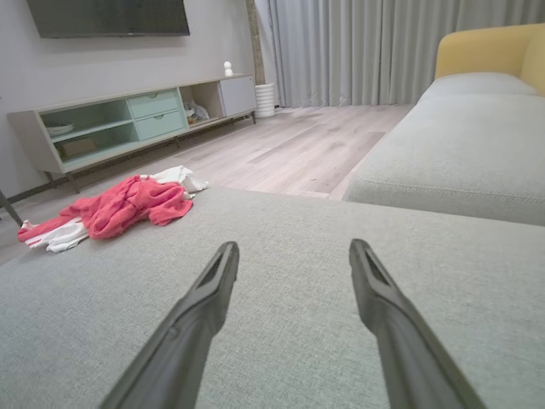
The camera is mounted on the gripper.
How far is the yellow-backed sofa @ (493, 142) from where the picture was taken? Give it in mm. 574 mm, roughly.
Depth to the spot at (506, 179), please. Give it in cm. It's roughly 45.3 cm from the lens.
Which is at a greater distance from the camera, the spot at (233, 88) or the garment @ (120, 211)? The spot at (233, 88) is more distant.
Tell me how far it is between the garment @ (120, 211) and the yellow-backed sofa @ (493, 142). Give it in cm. They're about 72.1 cm apart.
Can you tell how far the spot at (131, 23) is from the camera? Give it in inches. It's 87.4 in away.
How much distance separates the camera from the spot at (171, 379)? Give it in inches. The depth is 2.3 in.
